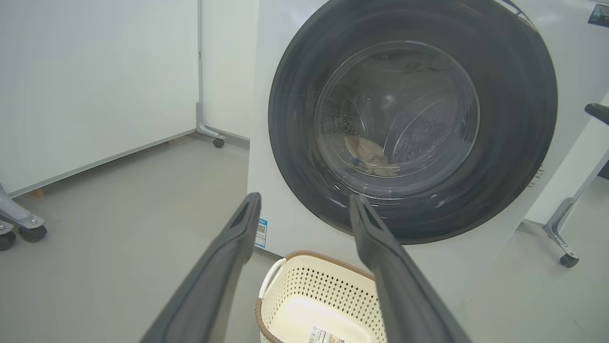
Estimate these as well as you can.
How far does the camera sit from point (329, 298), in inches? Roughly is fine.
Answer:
Approx. 23 inches.
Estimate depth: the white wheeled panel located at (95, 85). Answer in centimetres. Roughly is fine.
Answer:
Approx. 84 centimetres.
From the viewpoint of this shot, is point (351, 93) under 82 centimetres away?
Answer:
Yes.
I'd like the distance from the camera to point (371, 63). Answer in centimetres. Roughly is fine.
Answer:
Approx. 43 centimetres.
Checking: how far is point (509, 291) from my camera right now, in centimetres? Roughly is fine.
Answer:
Approx. 73 centimetres.
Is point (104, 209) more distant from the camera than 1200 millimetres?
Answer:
No.
